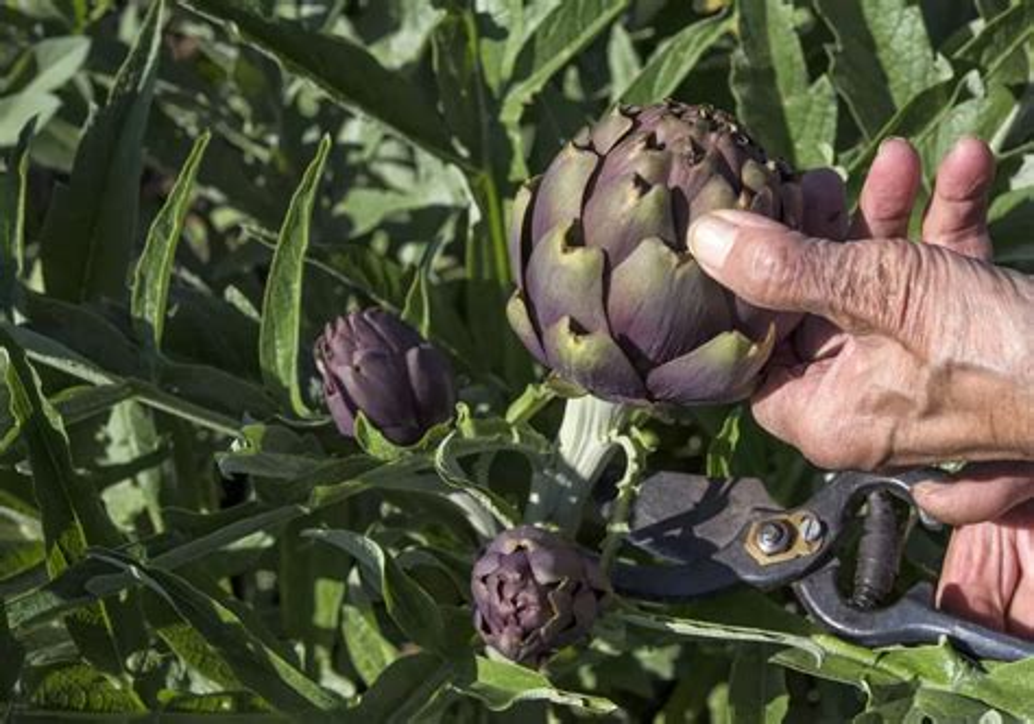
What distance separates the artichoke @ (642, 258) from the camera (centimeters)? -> 69.1
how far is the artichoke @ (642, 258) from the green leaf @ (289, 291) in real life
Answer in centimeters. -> 14.7
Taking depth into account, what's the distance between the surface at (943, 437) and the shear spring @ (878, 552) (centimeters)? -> 4.8
